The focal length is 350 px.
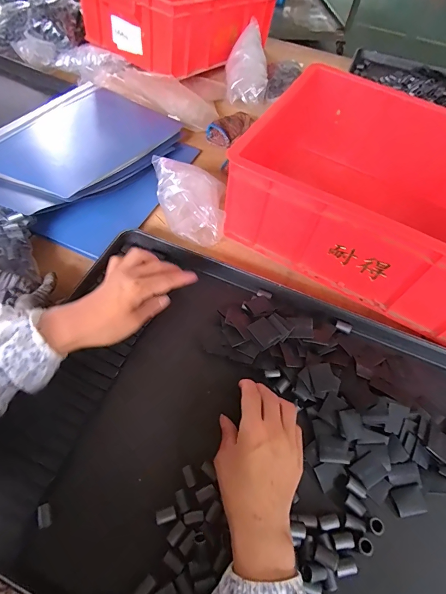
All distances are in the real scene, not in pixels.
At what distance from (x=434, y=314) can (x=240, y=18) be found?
789 millimetres

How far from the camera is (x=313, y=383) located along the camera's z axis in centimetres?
41.3

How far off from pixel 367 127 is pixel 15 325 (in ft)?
2.04

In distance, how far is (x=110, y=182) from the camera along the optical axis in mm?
553

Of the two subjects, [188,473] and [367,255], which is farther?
[367,255]

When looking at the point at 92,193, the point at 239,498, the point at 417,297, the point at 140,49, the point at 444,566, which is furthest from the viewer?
the point at 140,49

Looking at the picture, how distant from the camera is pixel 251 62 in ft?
2.41

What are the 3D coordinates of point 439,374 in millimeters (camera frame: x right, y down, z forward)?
(272, 97, 452)

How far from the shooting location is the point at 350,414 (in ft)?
1.30

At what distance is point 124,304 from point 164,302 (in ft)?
0.21

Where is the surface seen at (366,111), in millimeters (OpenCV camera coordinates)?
(241, -311, 583)

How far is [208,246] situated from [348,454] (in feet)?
1.09

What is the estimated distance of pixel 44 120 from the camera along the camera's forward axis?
0.59m

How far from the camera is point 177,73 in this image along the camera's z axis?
0.75m

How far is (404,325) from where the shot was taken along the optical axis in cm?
48.5

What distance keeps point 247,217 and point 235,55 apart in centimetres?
49.8

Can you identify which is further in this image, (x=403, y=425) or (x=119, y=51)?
(x=119, y=51)

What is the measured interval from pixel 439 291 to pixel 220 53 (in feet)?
2.44

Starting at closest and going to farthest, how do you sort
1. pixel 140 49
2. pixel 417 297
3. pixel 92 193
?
1. pixel 417 297
2. pixel 92 193
3. pixel 140 49

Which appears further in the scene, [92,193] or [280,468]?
[92,193]

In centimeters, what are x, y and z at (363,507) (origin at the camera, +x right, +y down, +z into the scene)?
(14.1, 21.1, 36.0)

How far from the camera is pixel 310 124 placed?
2.006 ft

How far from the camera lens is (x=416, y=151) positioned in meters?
0.60
